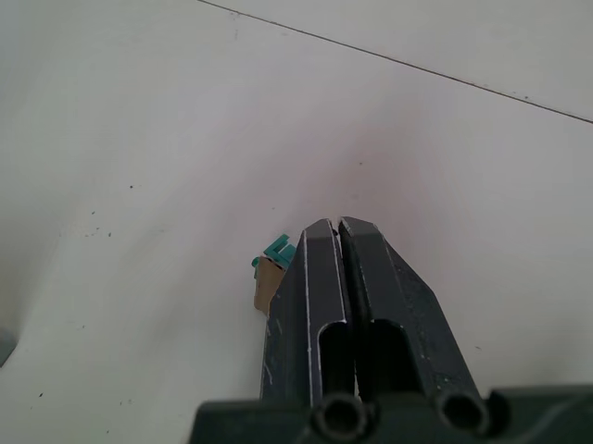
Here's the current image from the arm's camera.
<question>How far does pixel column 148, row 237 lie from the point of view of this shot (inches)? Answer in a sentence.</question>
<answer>In this image, the depth of pixel column 148, row 237 is roughly 5.0 in.</answer>
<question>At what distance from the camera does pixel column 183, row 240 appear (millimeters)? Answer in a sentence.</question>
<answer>Pixel column 183, row 240 is at a depth of 126 mm.</answer>
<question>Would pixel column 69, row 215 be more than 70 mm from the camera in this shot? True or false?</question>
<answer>true</answer>
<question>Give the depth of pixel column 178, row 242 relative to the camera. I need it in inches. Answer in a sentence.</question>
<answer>Relative to the camera, pixel column 178, row 242 sits at a depth of 5.0 in.</answer>
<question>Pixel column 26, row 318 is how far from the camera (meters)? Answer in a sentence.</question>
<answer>The camera is separated from pixel column 26, row 318 by 0.119 m.</answer>
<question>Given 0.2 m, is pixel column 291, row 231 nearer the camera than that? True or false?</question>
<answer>true</answer>
